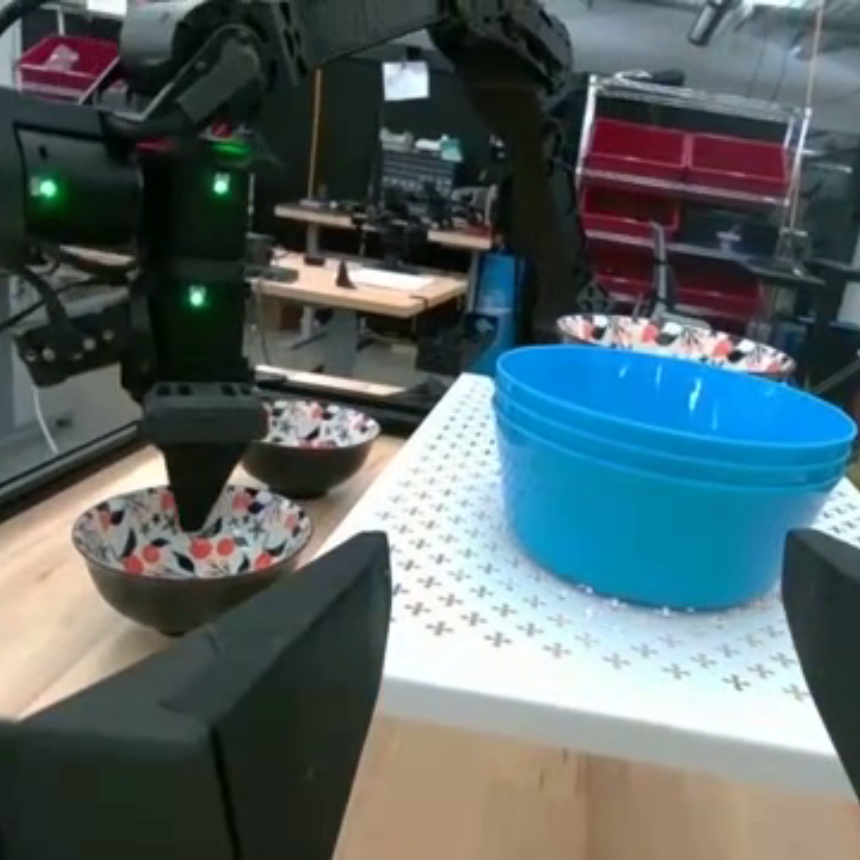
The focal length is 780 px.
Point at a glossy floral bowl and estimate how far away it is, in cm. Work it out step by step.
Position in the image: (139, 541)
Opposite edges: (99, 591), (278, 496)
Span in pixels = sqrt((278 - 99)**2 + (591 - 496)**2) = 203 px
Real span ~ 11.5 cm
Distance = focal length * real span / span in pixels = 780 * 11.5 / 203 = 44.2 cm
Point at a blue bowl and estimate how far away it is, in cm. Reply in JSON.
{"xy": [665, 541], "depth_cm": 22.2}
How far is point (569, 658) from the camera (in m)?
0.208
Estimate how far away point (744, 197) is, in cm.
432.8
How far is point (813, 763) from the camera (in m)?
0.184
